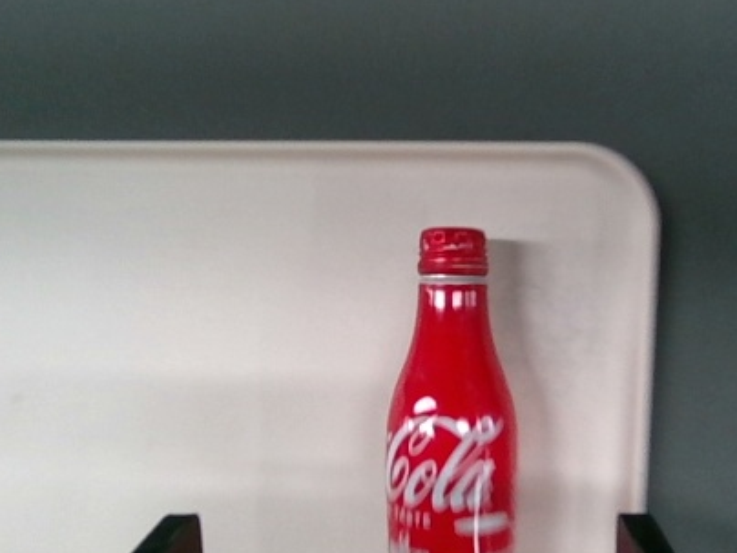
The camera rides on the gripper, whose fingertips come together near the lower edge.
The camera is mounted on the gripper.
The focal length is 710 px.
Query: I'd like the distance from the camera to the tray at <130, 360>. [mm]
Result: 355 mm
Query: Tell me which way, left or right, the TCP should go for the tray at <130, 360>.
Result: left
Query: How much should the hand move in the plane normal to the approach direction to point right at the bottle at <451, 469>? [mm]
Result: right by 11 mm, then down by 34 mm
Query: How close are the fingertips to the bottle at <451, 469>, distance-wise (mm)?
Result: 122 mm
